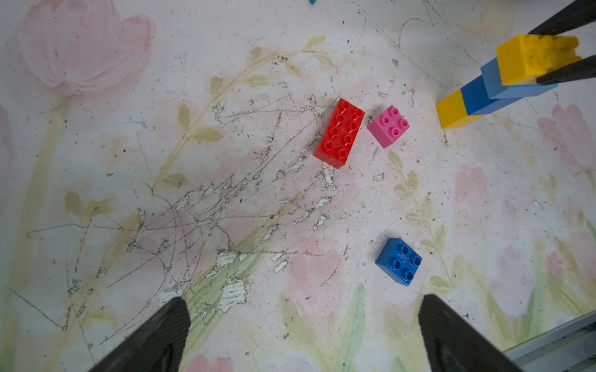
Operator: How far is the spot at column 52, row 34 located from the pink square brick near column 388, row 126? Measure in mm. No need to be exact. Answer in a sentence.
Robot: Going straight from the spot at column 52, row 34 to the pink square brick near column 388, row 126 covers 340 mm.
Operator: How far is the dark blue square brick near column 398, row 261 located from the spot at column 510, row 180? Measure in mm. No need to be exact. Answer in a sentence.
Robot: Going straight from the dark blue square brick near column 398, row 261 to the spot at column 510, row 180 covers 211 mm.
Operator: How far is the spot at column 552, row 104 located from the red oblong brick near column 339, row 133? Measure in mm. No need to be exact. Answer in a sentence.
Robot: Going straight from the spot at column 552, row 104 to the red oblong brick near column 339, row 133 covers 362 mm.
Operator: How far is the spot at column 338, row 189 located from the spot at column 181, row 254? Measure in mm. No need to be exact. Answer in a sentence.
Robot: Going straight from the spot at column 338, row 189 to the spot at column 181, row 254 covers 161 mm.
